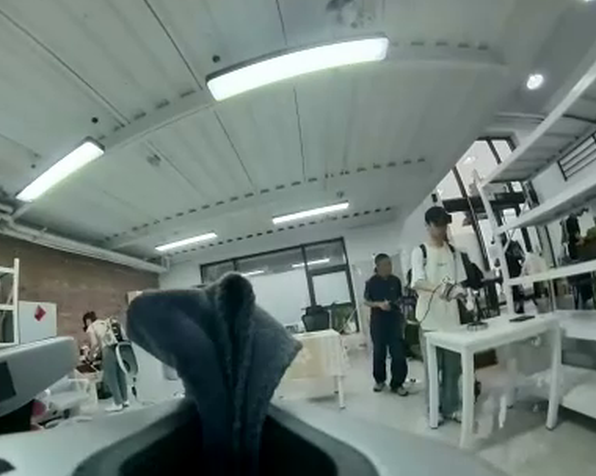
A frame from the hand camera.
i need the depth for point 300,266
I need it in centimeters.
508.4 cm.
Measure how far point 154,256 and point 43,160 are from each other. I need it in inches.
136.8 in.
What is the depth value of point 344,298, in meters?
4.921 m.
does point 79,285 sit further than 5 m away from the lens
Nope.
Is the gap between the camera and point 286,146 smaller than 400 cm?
Yep.
